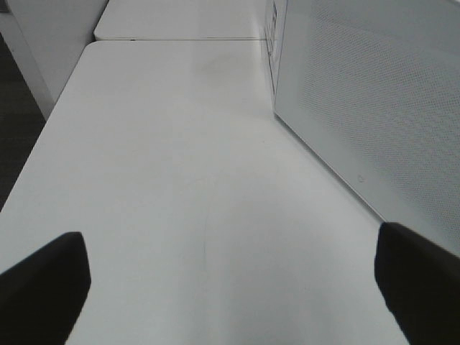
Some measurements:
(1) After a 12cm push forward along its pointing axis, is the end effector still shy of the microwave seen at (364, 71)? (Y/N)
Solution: Y
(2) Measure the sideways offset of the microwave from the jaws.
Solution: Right 13.9cm
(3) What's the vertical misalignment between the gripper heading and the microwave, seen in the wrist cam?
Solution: Up 2.6cm
